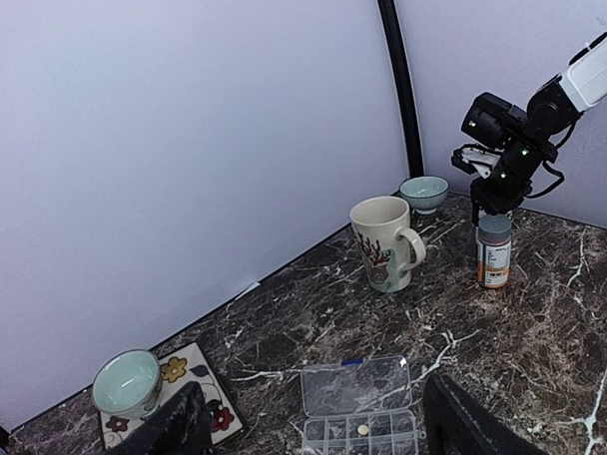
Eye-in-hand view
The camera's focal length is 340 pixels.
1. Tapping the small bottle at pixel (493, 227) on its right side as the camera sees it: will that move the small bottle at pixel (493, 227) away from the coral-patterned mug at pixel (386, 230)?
no
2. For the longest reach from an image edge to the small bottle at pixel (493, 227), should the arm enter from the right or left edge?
left
